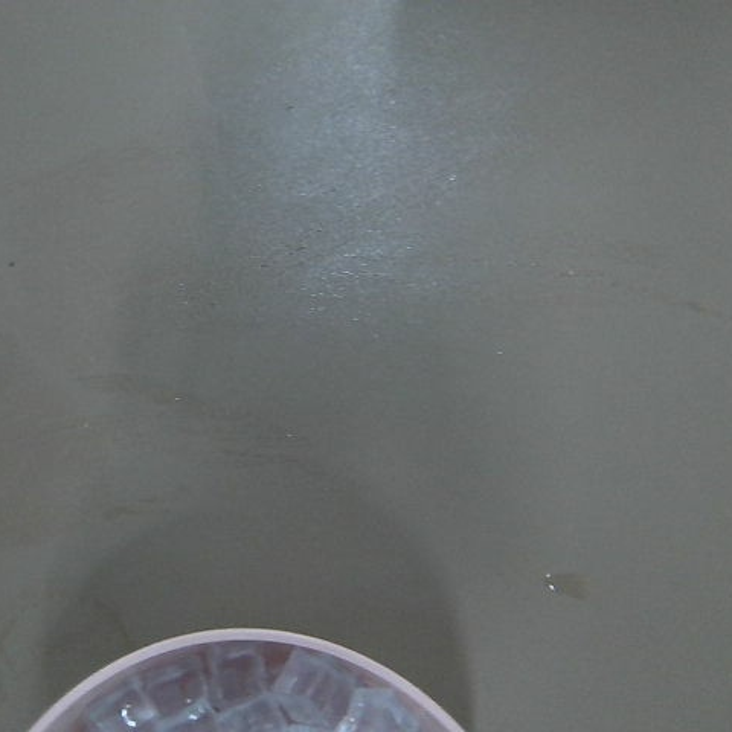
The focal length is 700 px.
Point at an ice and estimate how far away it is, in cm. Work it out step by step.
Location: (310, 677)
Edge pixels: (286, 665), (348, 704)
Apparent size = sqrt((348 - 286)^2 + (704 - 665)^2) = 73 px
Physical size ≈ 2.8 cm
Distance = focal length * physical size / apparent size = 700 * 2.8 / 73 = 26.8 cm
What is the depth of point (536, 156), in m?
0.377
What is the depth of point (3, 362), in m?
0.367
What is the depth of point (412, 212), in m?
0.374
